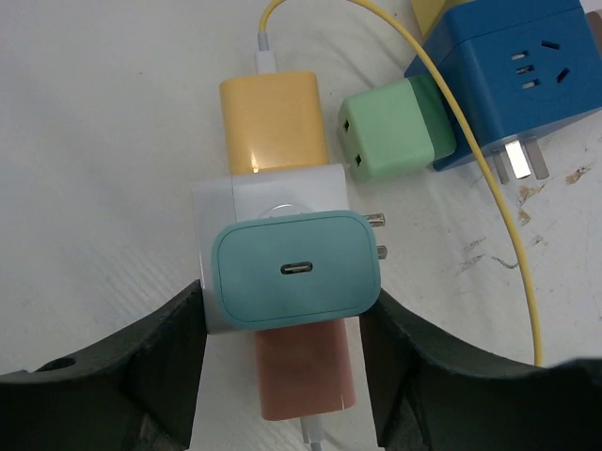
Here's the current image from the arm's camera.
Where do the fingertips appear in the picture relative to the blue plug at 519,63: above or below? below
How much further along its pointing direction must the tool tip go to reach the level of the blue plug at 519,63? 6.6 cm
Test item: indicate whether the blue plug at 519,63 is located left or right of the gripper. right
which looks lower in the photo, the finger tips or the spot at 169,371 the spot at 169,371
